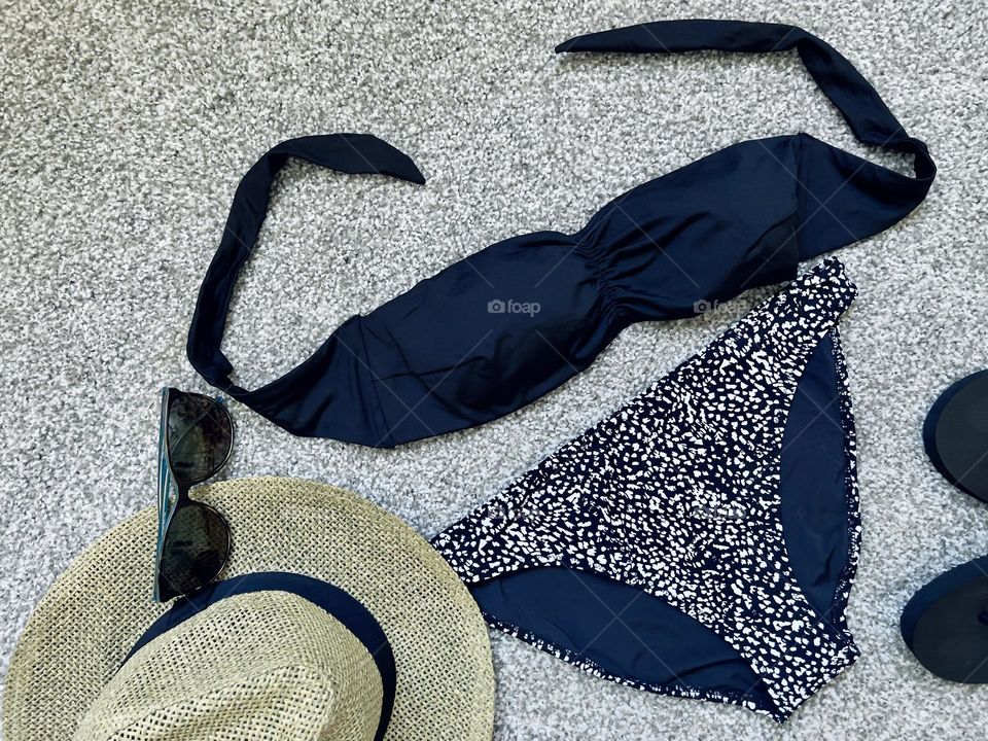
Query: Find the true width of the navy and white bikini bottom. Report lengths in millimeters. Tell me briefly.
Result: 320 mm wide.
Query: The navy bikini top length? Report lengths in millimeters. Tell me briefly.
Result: 514 mm or so.
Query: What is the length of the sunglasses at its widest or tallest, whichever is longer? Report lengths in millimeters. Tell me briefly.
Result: About 132 mm, I think.
